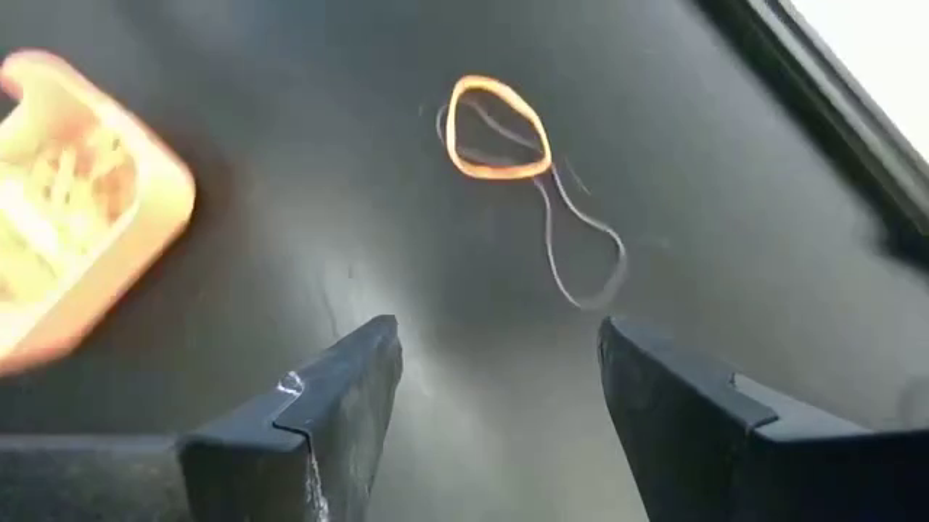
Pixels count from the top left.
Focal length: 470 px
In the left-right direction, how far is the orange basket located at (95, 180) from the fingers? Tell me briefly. About 0.227 m to the left.
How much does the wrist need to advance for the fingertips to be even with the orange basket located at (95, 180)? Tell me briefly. 0.175 m more.
